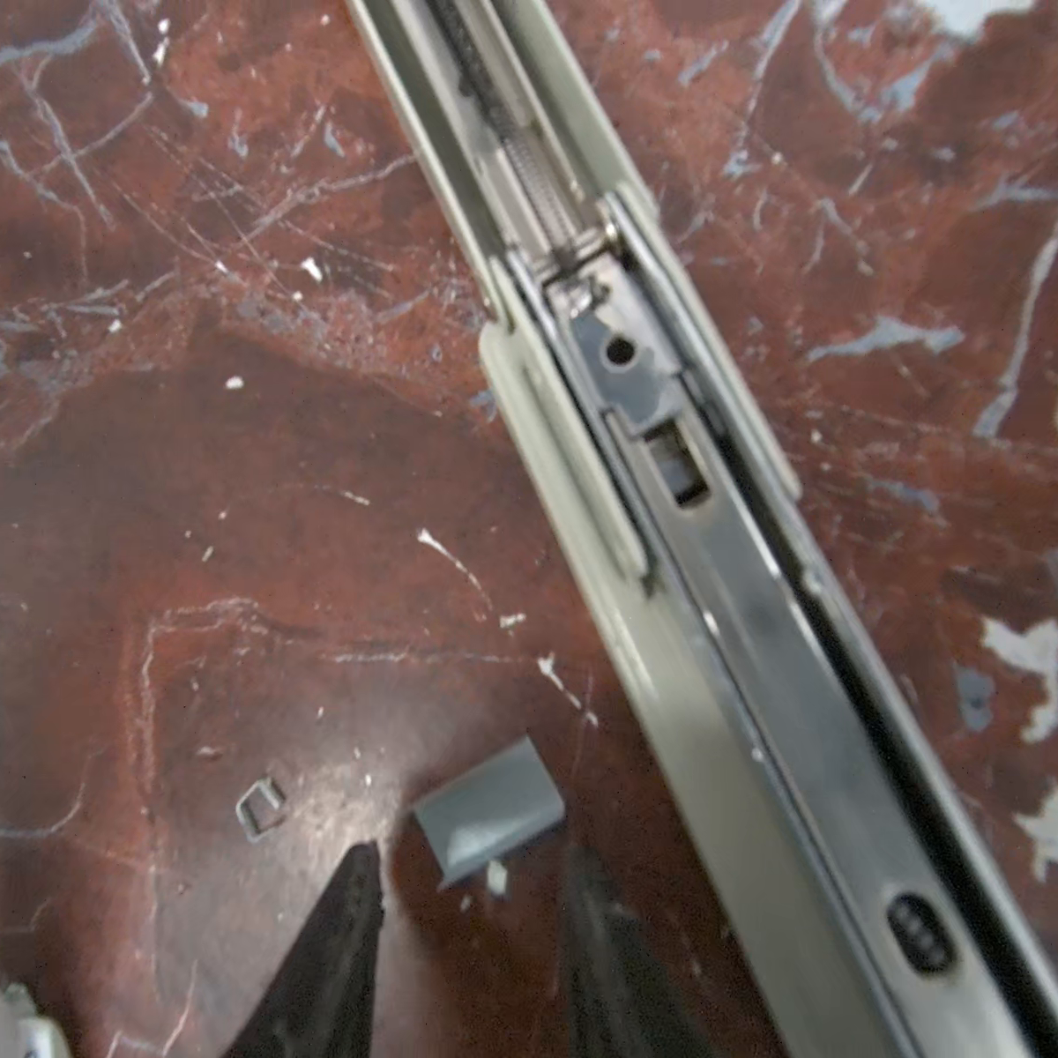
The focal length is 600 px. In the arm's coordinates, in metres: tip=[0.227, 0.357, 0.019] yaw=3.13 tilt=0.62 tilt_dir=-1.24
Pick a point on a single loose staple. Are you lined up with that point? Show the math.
Single loose staple: at (264, 808)
Spot straight below the gripper: (465, 854)
Error right in the picture: about -0.037 m
Error up in the picture: about 0.005 m
Picture right, in the arm's axes = (cos(yaw), sin(yaw)) = (cos(3.13), sin(3.13)) = (-1.000, 0.012)
Picture up, in the arm's axes = (-sin(yaw), cos(yaw)) = (-0.012, -1.000)
Move = error right * picture right + error up * picture up = -0.037 * (-1.000, 0.012) + 0.005 * (-0.012, -1.000) = (0.037, -0.005) m
New position = tip + move = (0.227, 0.357) + (0.037, -0.005) = (0.264, 0.352) m
Length of the move = sqrt(0.037^2 + (-0.005)^2) = 0.037 m
Lined up (within 0.02 m)? 0.037 >= 0.02, so no
